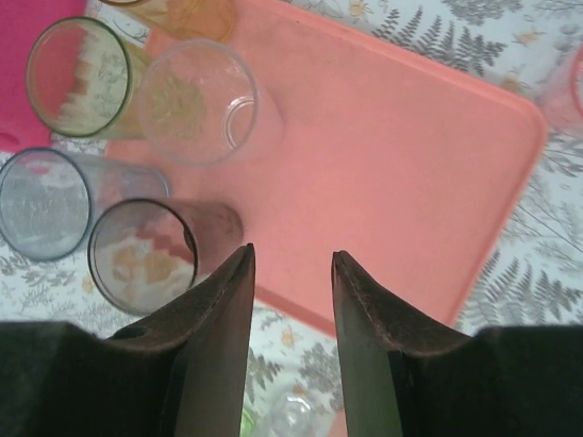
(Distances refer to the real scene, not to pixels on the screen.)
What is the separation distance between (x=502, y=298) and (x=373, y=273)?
0.389 ft

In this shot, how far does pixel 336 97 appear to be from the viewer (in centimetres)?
38.9

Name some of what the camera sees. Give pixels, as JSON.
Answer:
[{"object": "smoky glass", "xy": [147, 253]}, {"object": "clear pinkish", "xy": [195, 104]}]

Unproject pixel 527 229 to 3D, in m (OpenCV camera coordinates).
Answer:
(0.212, 0.010, 0.372)

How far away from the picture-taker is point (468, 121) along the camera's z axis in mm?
369

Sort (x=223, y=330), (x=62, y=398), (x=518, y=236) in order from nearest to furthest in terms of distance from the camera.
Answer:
(x=62, y=398)
(x=223, y=330)
(x=518, y=236)

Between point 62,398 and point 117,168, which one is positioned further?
point 117,168

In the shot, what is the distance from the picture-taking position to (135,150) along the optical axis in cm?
43.2

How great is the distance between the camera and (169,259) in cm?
30.5

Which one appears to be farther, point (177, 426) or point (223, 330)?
point (223, 330)

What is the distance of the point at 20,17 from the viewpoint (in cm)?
41.5

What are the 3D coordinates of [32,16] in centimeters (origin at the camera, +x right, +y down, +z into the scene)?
(-26.2, -20.5, 41.6)

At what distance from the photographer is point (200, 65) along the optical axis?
0.32 m

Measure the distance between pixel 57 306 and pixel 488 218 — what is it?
0.46 m

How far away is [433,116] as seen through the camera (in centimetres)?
37.4

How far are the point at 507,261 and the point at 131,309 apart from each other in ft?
1.05

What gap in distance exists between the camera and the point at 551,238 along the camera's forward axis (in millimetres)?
368

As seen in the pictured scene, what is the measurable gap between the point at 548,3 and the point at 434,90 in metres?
0.12
